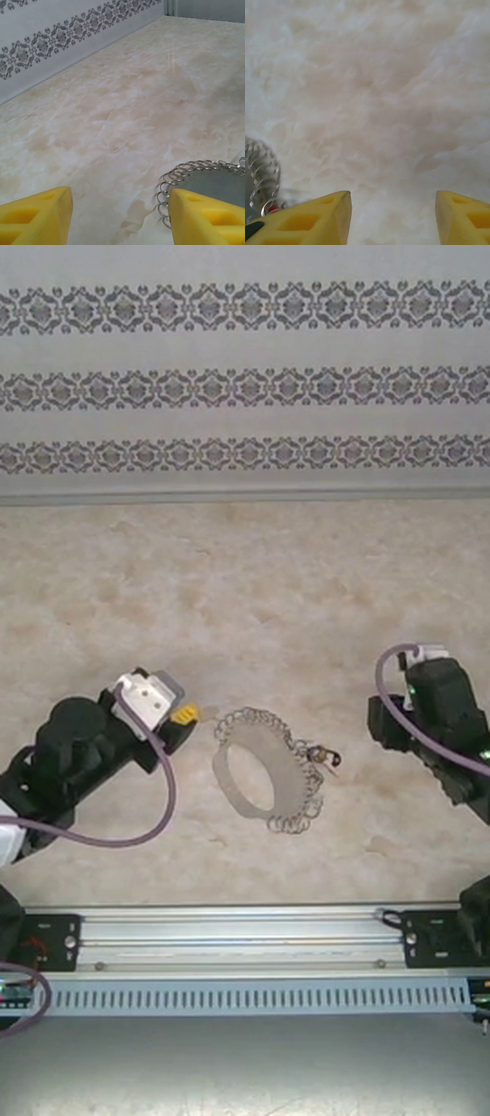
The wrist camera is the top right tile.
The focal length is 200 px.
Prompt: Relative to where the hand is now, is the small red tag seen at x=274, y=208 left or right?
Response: Left!

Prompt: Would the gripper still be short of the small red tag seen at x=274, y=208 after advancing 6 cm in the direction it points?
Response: Yes.

